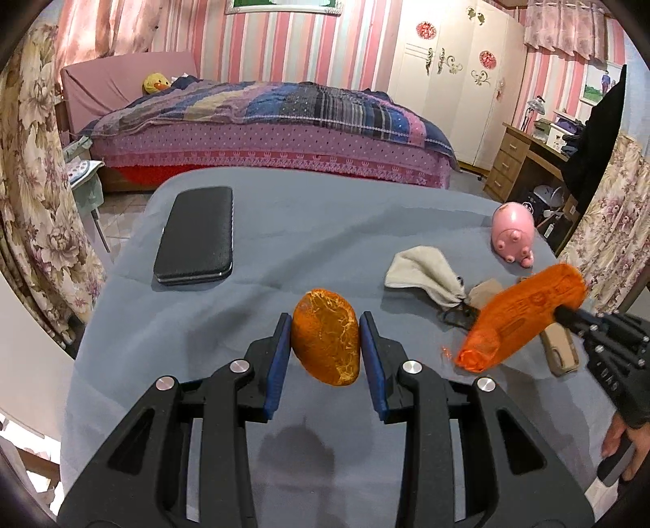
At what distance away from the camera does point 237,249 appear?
0.249 meters

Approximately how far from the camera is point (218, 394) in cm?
5.9

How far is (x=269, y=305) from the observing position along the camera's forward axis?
20.6 cm

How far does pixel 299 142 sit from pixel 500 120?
8.315 feet

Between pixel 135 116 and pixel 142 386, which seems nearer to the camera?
pixel 142 386

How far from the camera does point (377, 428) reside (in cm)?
14.0

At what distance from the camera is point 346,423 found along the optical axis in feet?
0.466

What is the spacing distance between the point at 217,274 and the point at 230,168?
232mm

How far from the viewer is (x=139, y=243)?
23.7cm

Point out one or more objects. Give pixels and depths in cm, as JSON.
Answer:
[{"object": "crumpled white cloth", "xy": [424, 270], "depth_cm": 24.4}, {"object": "black case", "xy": [197, 235], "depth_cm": 23.8}, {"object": "grey-blue table cloth", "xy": [284, 227], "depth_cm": 28.3}, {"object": "bed", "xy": [264, 134], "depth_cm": 101.2}]

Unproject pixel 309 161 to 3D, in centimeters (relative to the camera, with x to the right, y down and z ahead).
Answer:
(-7.0, -44.8, 110.5)

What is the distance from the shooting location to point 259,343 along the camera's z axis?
9.1 centimetres

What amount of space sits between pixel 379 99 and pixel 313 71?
141.5 centimetres

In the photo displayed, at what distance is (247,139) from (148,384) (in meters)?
1.117

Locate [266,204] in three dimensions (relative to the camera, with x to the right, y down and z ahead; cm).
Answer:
(-7.5, -6.9, 31.3)

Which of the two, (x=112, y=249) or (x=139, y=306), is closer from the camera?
(x=139, y=306)

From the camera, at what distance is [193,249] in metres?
0.225

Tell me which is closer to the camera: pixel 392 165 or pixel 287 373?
pixel 287 373
